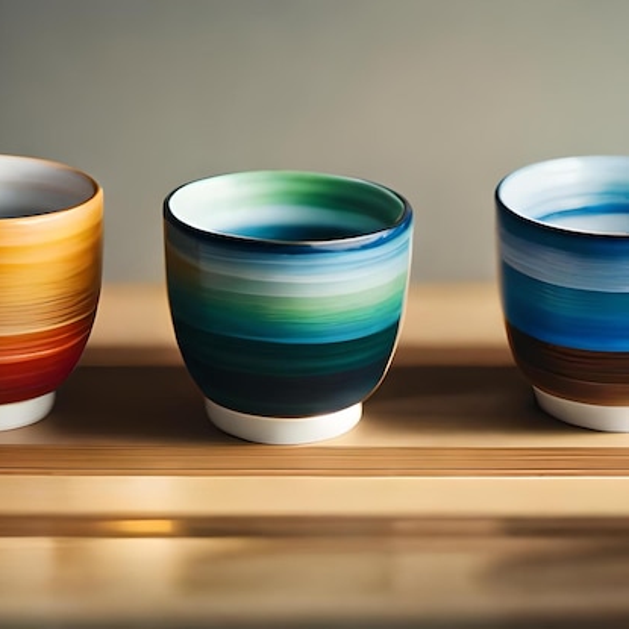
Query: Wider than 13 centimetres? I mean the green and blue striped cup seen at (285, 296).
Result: no
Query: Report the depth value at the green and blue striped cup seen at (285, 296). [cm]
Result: 64.9
